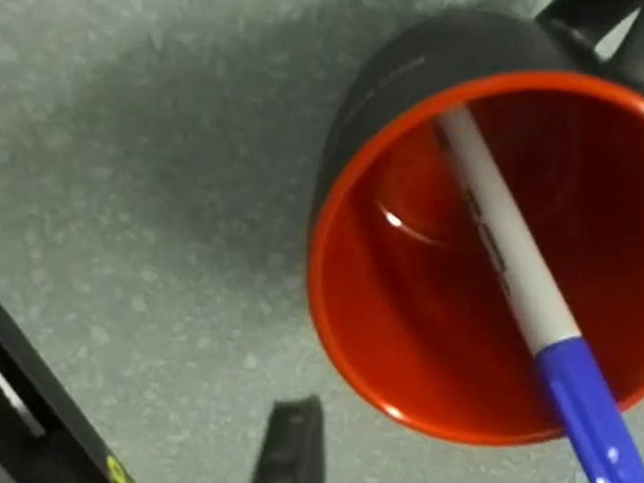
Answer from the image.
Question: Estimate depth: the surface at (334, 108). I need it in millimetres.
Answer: Approx. 281 mm

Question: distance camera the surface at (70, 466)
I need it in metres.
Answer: Approx. 0.311 m

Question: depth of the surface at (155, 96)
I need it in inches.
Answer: Approx. 11.0 in

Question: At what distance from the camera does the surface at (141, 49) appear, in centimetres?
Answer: Approx. 27.3 cm

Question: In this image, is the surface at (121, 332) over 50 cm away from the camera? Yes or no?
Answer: No

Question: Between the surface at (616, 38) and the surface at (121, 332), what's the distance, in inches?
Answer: Approx. 6.7 in

